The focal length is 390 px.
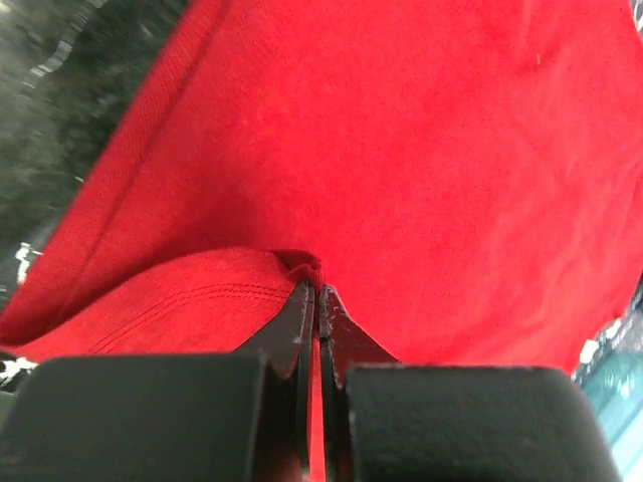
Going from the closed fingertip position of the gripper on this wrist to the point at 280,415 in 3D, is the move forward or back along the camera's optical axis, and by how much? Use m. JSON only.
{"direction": "back", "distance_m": 0.102}

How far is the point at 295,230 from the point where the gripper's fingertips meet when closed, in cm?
6.8

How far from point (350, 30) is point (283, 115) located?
51mm

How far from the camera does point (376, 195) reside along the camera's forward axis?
0.230 m

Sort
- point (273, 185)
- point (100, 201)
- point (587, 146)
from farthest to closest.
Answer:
point (587, 146)
point (273, 185)
point (100, 201)

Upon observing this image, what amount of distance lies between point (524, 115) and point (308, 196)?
17.1cm

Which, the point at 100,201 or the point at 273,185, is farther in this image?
the point at 273,185

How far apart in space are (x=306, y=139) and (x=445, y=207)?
11.8cm

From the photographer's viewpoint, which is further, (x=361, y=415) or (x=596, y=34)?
(x=596, y=34)

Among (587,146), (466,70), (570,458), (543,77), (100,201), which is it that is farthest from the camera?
(587,146)

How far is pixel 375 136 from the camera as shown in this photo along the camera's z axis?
21.3 cm

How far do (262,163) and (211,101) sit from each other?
0.118 ft

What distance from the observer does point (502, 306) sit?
0.351 m

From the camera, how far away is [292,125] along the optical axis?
7.34 inches

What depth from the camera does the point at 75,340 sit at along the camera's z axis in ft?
0.515

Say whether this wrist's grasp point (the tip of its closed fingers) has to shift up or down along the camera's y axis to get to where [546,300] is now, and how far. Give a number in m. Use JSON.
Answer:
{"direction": "down", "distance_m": 0.037}

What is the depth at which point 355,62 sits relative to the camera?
189mm

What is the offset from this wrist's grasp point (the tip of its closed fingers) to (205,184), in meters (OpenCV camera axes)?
(-0.051, -0.046, 0.026)

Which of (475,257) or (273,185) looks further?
(475,257)

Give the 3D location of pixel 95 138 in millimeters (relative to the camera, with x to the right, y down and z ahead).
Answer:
(-87, -41, 148)

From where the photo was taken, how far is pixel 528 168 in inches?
11.54

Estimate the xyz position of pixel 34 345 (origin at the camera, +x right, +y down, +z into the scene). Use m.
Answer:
(-0.115, 0.040, 0.154)

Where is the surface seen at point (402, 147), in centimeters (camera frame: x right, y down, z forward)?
(4.6, -5.6, 22.6)

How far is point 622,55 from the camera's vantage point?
0.300 meters

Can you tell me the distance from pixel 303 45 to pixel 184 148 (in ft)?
0.229

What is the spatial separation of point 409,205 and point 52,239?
188mm

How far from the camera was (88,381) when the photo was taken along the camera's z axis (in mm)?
32
